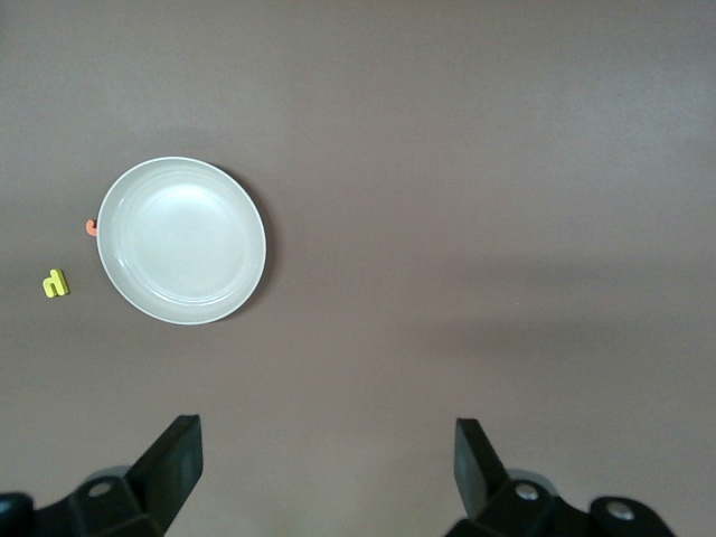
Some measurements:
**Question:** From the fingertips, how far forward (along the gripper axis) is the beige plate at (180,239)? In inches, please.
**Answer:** approx. 14.6 inches

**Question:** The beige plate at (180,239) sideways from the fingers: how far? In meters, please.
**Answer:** left 0.204 meters

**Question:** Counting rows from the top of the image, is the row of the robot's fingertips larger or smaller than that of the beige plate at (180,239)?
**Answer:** larger

